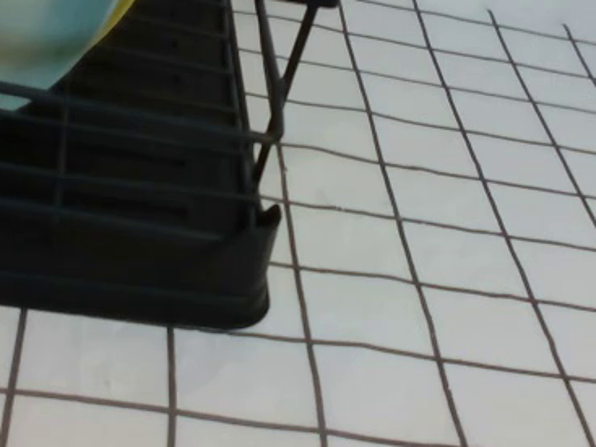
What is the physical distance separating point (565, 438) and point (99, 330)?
5.87 inches

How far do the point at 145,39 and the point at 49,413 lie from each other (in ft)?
0.607

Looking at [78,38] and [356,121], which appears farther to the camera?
[356,121]

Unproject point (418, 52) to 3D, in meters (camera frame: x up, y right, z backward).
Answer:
(0.084, 0.059, -0.494)

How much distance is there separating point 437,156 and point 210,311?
16.2 cm

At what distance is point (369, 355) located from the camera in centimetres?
31.6

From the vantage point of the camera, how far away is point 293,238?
351 mm

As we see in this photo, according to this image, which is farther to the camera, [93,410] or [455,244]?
[455,244]

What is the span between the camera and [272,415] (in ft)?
0.929

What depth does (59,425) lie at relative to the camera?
0.256 meters

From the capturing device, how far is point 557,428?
317 millimetres

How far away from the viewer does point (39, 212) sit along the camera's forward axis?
0.280 metres

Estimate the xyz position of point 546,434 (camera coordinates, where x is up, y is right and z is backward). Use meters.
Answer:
(-0.066, 0.077, -0.313)

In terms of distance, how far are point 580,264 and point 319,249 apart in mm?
111

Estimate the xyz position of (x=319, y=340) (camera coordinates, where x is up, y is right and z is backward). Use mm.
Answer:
(-37, 7, -313)

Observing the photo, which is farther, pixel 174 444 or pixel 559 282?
pixel 559 282

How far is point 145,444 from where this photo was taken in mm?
260

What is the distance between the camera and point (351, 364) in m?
0.310

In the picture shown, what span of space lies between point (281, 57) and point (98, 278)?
0.591ft

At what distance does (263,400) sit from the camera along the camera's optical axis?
0.937 feet

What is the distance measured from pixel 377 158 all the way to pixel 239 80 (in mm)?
66
